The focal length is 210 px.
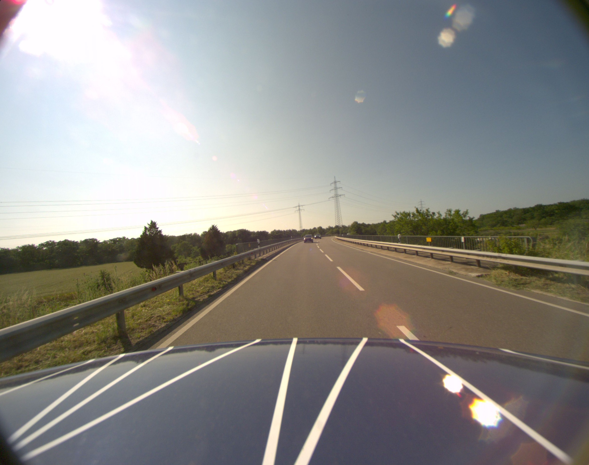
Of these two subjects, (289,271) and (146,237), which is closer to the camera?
(289,271)

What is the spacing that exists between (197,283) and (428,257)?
1158 centimetres

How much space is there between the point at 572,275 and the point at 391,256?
331 inches

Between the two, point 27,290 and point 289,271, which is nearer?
point 289,271

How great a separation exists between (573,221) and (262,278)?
282 ft

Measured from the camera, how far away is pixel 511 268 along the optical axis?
5.78 metres

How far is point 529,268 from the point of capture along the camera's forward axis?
211 inches

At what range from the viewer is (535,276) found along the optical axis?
6127 millimetres

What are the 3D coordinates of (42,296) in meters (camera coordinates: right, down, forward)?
(-44.29, 10.73, 36.20)

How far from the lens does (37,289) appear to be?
45.4 metres

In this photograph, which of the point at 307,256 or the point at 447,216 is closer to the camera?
the point at 307,256

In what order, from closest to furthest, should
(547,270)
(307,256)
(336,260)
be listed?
(547,270), (336,260), (307,256)

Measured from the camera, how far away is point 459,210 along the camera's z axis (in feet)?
80.4

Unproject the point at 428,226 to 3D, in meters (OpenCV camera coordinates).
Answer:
(16.54, -1.02, 25.87)

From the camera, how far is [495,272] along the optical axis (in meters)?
6.89

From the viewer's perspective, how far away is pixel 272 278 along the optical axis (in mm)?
7881

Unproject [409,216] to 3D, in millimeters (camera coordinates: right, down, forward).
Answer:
(15202, -2515, 27674)

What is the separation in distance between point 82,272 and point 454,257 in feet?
368

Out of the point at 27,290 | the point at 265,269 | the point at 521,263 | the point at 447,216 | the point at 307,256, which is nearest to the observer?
the point at 521,263

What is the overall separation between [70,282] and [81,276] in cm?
1513

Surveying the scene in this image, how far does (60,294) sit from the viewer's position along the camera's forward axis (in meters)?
37.5

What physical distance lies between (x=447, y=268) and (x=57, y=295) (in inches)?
2265

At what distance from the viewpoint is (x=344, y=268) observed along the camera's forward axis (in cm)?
954
